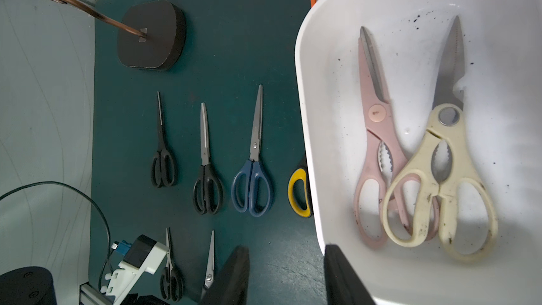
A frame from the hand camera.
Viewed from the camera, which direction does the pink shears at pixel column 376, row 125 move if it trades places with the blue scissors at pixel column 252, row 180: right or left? Left
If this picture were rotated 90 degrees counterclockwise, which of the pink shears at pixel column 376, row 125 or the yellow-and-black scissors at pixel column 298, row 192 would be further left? The pink shears
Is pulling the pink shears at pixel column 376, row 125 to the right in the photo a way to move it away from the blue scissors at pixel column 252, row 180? Yes
